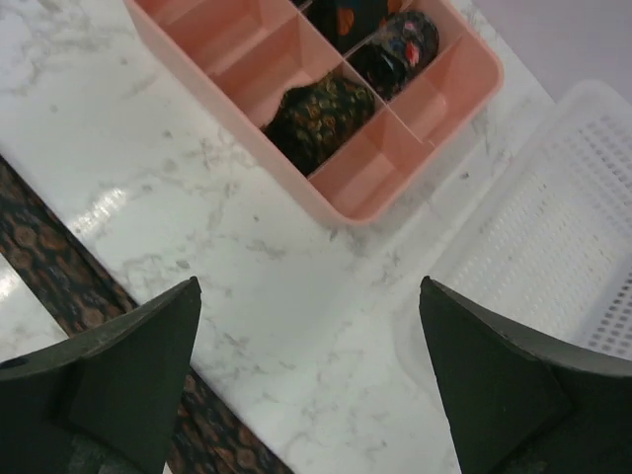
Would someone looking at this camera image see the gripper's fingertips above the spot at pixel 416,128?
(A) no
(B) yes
A

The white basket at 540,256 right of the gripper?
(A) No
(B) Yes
B

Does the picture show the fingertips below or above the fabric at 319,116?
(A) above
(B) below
B

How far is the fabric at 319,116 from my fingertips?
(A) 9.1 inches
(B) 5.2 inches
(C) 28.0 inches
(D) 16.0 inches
A

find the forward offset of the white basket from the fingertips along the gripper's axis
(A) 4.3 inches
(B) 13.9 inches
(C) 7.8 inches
C

